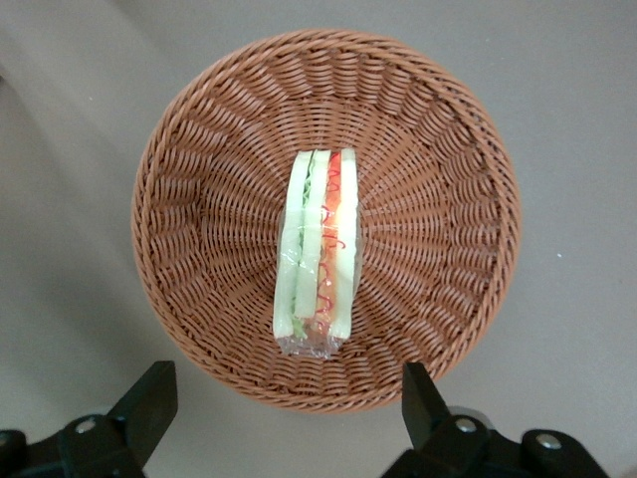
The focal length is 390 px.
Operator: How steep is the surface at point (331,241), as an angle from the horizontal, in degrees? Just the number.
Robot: 37
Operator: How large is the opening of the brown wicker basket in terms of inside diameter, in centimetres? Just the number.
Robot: 27.4
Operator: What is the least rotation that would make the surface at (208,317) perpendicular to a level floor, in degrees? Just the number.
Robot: 31
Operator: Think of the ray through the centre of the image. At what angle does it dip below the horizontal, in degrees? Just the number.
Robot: 80
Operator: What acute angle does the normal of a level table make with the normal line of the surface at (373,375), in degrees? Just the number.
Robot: 60
